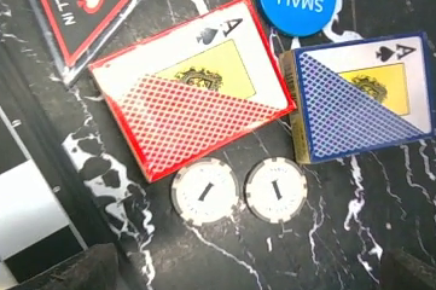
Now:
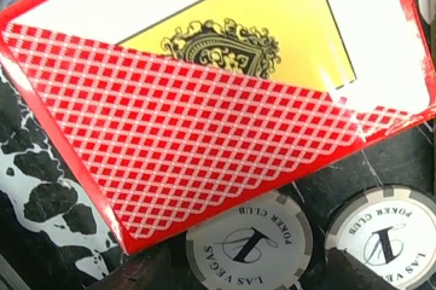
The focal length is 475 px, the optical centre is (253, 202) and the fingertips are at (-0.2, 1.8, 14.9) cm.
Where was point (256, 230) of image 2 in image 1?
[209, 181]
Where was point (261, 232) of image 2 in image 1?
[212, 183]
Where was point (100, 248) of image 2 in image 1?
[121, 196]
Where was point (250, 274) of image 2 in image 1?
[207, 209]
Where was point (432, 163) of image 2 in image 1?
[293, 145]
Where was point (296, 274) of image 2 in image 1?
[231, 208]
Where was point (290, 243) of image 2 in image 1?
[227, 188]
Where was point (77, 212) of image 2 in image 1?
[110, 174]
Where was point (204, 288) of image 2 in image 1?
[181, 219]
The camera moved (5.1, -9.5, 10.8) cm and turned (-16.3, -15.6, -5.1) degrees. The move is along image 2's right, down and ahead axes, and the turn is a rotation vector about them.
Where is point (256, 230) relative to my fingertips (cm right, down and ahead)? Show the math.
Match in image 1: (209, 181)
Lens distortion: small
With the camera's turn undone = (209, 181) rotated by (16.3, 15.6, 5.1) degrees = (350, 40)
Parallax in y = 40 − 230 = -190 px
Pixels from centre = 40 − 202 = -162 px
Depth = (focal length × move down − pixels from centre × move ahead) ÷ parallax = (475 × (-9.5) − (-162) × 10.8) ÷ (-190) = (-4512.5 − (-1749.6)) ÷ (-190) = -2762.9 ÷ (-190) = 14.5 cm
Right of the camera = (x − centre x) × depth ÷ focal length = (256 − 253) × 14.5 ÷ 475 = 0.1 cm
Down from the camera = (y − centre y) × depth ÷ focal length = (230 − 202) × 14.5 ÷ 475 = 0.9 cm
Offset = (right, down, depth) − fingertips = (0.1, 0.9, 14.5) − (-0.2, 1.8, 14.9) = (0.3, -0.9, -0.4) cm
If I closed now, would that point be between the fingertips? yes
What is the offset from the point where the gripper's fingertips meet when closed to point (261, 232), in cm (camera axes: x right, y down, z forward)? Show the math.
Match in image 1: (212, 183)
Lens distortion: small
With the camera's turn undone = (212, 183) rotated by (16.3, 15.6, 5.1) degrees = (353, 42)
Parallax in y = 42 − 232 = -190 px
Pixels from centre = 42 − 202 = -160 px
Depth = (focal length × move down − pixels from centre × move ahead) ÷ parallax = (475 × (-9.5) − (-160) × 10.8) ÷ (-190) = (-4512.5 − (-1728)) ÷ (-190) = -2784.5 ÷ (-190) = 14.7 cm
Right of the camera = (x − centre x) × depth ÷ focal length = (261 − 253) × 14.7 ÷ 475 = 0.2 cm
Down from the camera = (y − centre y) × depth ÷ focal length = (232 − 202) × 14.7 ÷ 475 = 0.9 cm
Offset = (right, down, depth) − fingertips = (0.2, 0.9, 14.7) − (-0.2, 1.8, 14.9) = (0.4, -0.9, -0.2) cm
If I closed now, would that point be between the fingertips? yes
